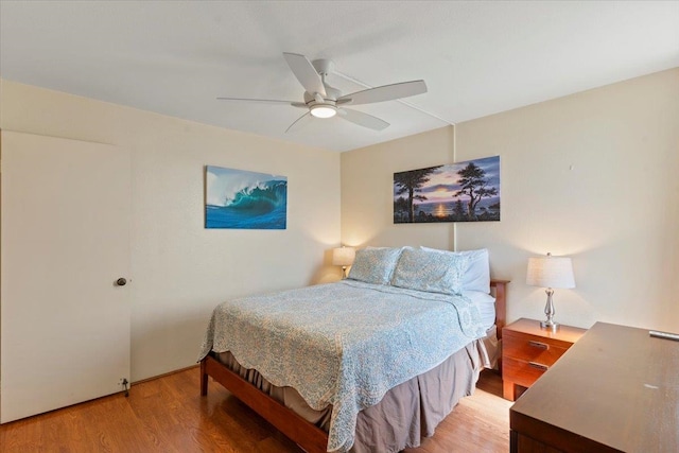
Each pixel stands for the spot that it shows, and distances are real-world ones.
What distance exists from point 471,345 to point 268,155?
9.55ft

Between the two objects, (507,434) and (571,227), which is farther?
(571,227)

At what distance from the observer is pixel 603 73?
2.32 metres

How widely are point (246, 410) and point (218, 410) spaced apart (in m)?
0.22

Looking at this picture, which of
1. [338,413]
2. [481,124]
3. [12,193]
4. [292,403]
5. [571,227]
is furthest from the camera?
[481,124]

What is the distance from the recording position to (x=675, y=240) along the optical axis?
7.26ft

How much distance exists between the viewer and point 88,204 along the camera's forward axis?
8.39 feet

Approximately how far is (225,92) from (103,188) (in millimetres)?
1277

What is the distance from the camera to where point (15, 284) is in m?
2.26

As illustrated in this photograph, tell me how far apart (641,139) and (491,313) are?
1738mm

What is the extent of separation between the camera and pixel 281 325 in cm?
200

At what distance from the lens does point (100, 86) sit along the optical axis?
2.46 meters

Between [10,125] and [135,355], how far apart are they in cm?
206

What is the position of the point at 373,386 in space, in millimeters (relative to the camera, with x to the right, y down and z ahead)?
(179, 830, 1659)

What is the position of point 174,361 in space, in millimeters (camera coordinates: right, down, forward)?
(-1604, 1310, 3113)

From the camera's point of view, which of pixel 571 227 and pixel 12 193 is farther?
pixel 571 227

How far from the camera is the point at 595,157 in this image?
2545 mm

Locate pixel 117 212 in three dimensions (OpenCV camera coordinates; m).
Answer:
(-1.88, -0.12, 2.71)

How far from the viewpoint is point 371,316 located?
2.12 metres

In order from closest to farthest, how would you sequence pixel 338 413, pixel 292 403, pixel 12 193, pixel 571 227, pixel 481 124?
1. pixel 338 413
2. pixel 292 403
3. pixel 12 193
4. pixel 571 227
5. pixel 481 124

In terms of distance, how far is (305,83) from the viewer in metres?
1.92

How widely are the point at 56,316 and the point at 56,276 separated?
0.30 meters
